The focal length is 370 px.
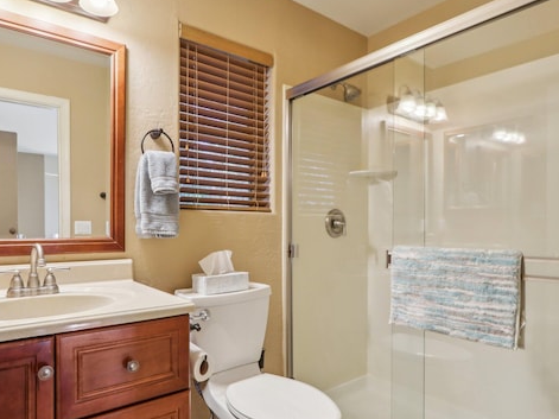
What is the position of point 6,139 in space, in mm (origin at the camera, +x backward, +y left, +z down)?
(-1249, 963, -247)

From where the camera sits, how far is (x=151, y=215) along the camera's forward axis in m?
1.45

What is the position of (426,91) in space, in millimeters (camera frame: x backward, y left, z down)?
(-1913, -704, -565)

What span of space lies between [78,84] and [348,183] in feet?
4.50

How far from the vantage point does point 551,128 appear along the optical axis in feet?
5.52

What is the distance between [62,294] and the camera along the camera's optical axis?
3.83 ft

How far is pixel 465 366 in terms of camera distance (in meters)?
1.93

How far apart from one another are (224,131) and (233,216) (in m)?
0.43

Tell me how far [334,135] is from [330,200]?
356 millimetres

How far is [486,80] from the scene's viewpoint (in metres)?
1.88

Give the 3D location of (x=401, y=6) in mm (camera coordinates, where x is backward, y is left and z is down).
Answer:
(-2290, -695, -1167)

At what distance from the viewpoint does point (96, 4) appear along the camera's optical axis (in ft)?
4.55

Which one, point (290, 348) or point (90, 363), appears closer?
point (90, 363)

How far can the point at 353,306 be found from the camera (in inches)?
82.5

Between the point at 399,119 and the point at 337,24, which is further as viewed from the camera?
the point at 337,24

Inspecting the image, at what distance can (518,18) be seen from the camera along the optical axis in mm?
1482

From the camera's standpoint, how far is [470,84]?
191 cm

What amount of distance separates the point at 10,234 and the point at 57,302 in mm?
322

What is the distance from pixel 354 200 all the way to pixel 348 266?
1.20 feet

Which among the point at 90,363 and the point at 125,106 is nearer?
the point at 90,363

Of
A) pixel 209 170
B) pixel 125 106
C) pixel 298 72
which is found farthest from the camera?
pixel 298 72

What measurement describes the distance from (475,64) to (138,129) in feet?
5.07

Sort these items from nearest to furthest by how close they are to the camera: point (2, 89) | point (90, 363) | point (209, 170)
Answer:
point (90, 363) → point (2, 89) → point (209, 170)
